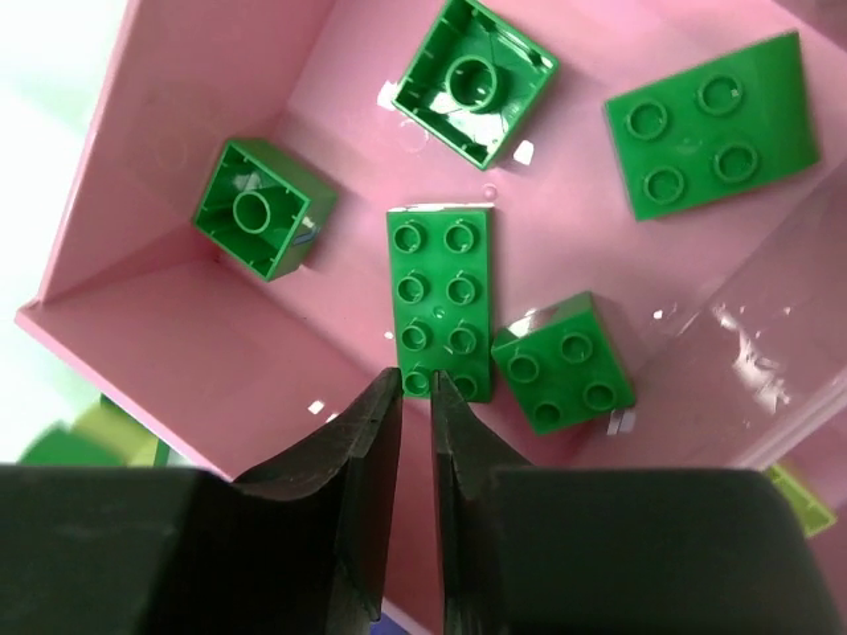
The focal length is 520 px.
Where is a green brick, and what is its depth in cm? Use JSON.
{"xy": [716, 131], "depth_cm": 12.4}
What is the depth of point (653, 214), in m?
0.134
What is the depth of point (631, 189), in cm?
13.4
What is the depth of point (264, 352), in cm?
16.8
